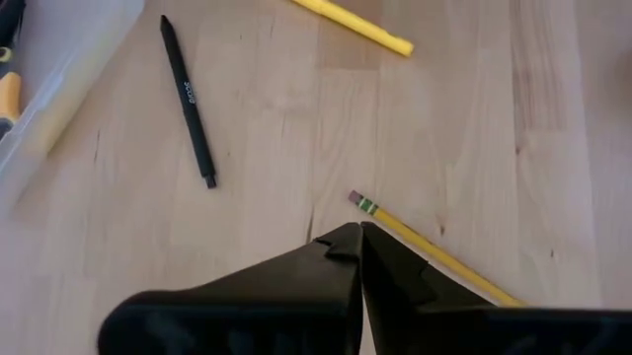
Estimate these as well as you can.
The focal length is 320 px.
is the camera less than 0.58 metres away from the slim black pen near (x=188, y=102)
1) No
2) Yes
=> 2
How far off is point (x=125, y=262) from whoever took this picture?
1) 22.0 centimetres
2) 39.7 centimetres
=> 1
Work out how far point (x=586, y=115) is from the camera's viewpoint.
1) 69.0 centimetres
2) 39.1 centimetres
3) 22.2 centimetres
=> 3
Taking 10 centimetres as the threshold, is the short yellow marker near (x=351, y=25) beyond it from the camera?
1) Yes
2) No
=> 1
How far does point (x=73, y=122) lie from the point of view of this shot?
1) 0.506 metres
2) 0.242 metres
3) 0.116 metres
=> 2
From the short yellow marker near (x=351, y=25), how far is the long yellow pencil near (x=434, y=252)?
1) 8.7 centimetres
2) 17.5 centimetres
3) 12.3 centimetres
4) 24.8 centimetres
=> 2
